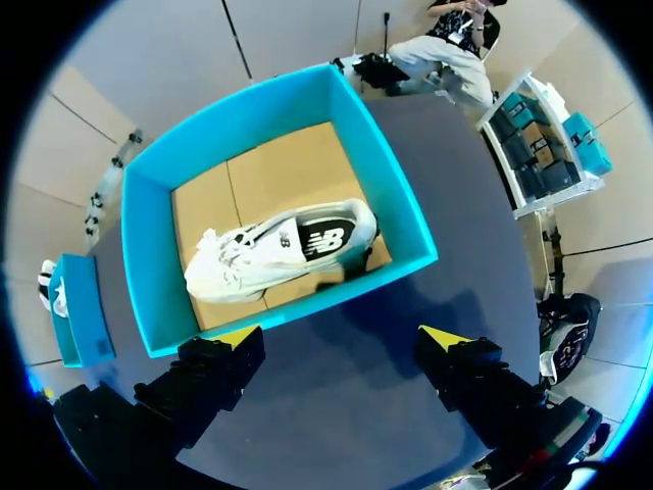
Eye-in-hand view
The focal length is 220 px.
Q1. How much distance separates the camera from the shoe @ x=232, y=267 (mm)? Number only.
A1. 238

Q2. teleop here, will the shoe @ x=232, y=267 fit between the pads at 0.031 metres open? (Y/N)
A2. N.

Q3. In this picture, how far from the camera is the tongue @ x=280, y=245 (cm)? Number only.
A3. 23.1

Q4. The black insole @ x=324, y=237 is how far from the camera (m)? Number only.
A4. 0.284

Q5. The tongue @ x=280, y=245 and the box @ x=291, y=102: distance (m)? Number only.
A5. 0.231

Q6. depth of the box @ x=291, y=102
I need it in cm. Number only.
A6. 27.3

